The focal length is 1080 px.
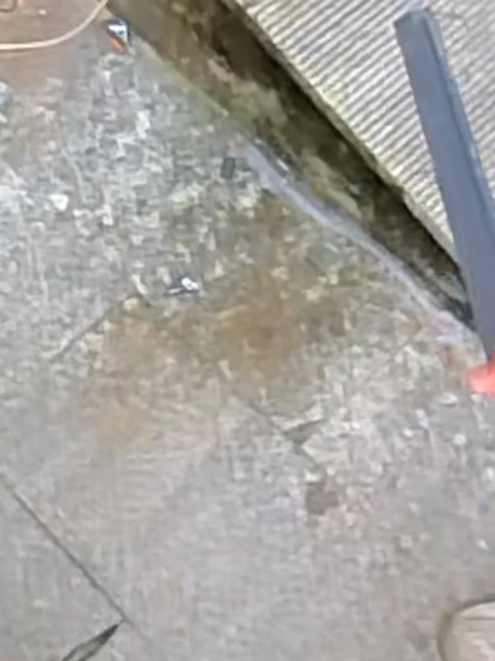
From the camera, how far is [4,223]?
4.716ft

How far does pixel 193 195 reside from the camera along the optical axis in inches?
57.86

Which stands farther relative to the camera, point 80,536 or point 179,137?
point 179,137

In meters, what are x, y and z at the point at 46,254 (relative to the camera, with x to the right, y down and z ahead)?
(-0.268, -0.102, 1.418)

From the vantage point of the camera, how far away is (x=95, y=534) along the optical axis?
1275 mm

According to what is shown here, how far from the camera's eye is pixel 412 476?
1.328 meters

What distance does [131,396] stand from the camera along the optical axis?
4.438 ft

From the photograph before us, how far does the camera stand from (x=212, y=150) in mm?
1503

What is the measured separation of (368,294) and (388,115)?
0.239 meters

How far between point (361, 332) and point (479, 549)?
30.3 cm

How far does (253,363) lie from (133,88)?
45.8 centimetres

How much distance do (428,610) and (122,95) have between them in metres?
0.810

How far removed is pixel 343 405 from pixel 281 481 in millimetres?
126

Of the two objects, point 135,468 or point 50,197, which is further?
point 50,197

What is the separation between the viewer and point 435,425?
1361 mm

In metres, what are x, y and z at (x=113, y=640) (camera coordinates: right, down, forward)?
(-0.152, 0.350, 1.228)

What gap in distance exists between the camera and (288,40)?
1324mm

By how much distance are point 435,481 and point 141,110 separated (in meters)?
0.654

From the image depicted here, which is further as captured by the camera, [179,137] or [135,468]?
[179,137]

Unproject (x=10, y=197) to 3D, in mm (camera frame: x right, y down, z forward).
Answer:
(-325, -182, 1452)

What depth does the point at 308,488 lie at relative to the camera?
1314 millimetres
